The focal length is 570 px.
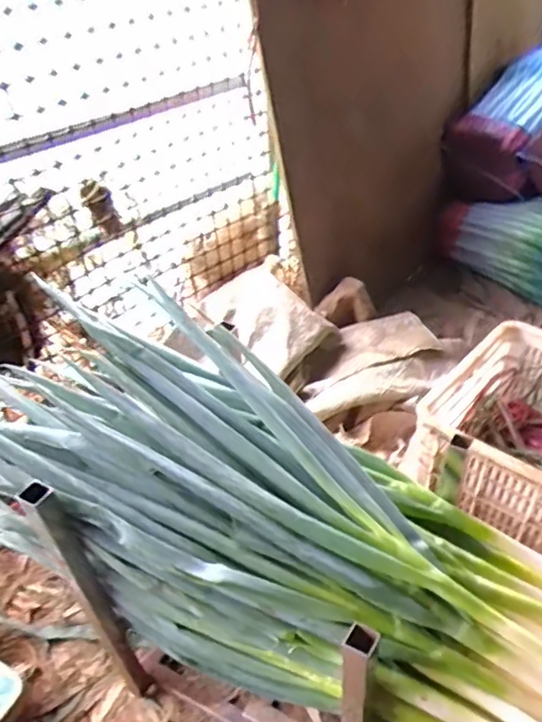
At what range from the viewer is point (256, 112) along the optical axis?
1.21 metres

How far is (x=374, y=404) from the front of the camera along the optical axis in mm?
1149

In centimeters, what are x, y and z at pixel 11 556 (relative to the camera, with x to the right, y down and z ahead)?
(-48.0, 36.8, 107.1)

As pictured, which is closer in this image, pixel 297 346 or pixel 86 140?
pixel 86 140

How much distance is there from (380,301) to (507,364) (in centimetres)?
58.2

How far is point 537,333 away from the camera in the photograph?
1015 millimetres

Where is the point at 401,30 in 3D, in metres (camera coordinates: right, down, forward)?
(0.311, -0.757, 1.438)

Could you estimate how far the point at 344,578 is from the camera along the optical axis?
556 mm

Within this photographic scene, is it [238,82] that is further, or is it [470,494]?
[238,82]

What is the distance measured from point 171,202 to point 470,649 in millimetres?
1012

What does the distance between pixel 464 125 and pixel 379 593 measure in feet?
4.49

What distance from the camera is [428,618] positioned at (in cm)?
54.3

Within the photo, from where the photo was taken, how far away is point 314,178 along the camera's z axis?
138.9 centimetres

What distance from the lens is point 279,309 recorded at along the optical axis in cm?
124.2

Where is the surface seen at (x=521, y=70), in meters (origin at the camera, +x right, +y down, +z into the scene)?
(0.708, -0.802, 1.680)

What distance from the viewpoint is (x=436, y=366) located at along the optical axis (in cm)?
121.8

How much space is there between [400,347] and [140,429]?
2.631 ft

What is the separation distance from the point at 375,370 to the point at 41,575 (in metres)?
0.74

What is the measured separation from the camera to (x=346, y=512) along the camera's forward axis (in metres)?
0.60

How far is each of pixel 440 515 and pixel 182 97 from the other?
0.89m

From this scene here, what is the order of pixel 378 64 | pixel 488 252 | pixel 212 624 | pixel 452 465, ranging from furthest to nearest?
pixel 488 252, pixel 378 64, pixel 452 465, pixel 212 624

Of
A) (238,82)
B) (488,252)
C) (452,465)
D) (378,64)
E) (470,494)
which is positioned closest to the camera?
(452,465)

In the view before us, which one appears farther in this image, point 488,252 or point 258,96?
point 488,252
